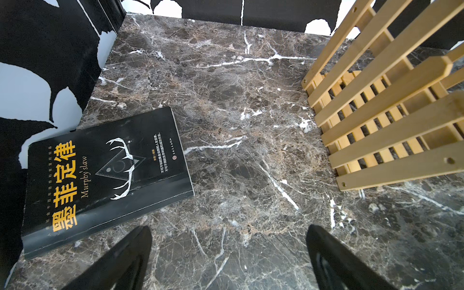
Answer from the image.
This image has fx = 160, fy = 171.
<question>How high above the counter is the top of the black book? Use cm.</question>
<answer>1.8 cm</answer>
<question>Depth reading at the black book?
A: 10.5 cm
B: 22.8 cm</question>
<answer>B</answer>
